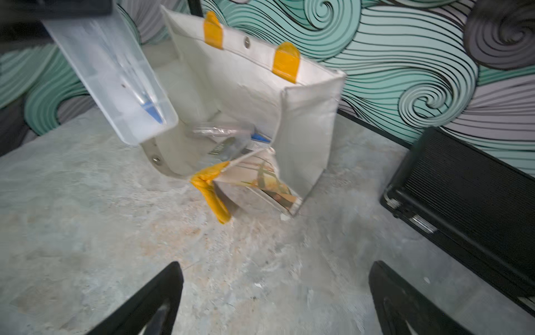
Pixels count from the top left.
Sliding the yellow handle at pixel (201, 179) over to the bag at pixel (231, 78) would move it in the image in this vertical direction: up.
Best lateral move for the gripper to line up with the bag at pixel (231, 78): left.
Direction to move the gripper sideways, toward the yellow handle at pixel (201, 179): left.
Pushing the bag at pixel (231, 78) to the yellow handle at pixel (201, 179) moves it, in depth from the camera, closer
